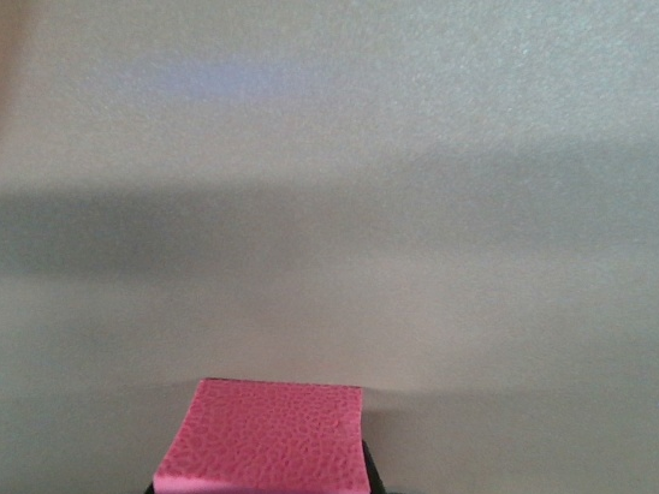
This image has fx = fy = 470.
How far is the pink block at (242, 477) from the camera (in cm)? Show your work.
Physical size ~ 5.5 cm
Edges: (154, 477), (366, 477)
Size in pixels = 366 - 154 = 212 px
Depth = focal length * physical size / size in pixels = 470 * 5.5 / 212 = 12.2 cm
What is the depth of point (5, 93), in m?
0.147
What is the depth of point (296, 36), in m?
0.136
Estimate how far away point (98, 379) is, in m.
0.178
